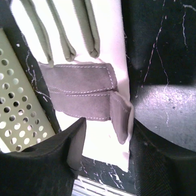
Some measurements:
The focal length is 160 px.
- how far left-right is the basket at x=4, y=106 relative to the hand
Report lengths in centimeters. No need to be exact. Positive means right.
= -14
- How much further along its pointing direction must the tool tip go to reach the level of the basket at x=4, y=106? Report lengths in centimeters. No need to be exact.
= 5
